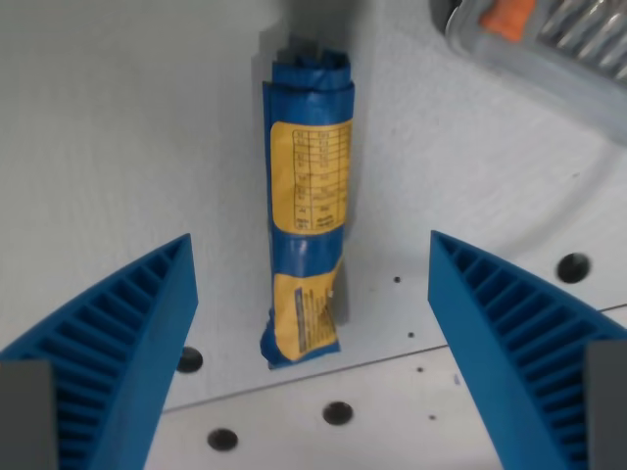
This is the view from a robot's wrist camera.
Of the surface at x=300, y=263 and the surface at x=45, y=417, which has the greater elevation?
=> surface at x=45, y=417
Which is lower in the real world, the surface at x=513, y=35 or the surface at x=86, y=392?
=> surface at x=513, y=35
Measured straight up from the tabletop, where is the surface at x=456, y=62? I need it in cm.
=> 0.0
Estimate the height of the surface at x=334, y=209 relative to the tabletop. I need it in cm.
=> 3.0
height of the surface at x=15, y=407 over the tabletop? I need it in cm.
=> 19.6
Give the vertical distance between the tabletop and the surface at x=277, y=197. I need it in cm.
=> 2.9
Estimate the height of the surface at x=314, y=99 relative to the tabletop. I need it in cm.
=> 3.5
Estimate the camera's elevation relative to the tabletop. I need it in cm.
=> 26.5
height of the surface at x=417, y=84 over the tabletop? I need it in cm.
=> 0.0
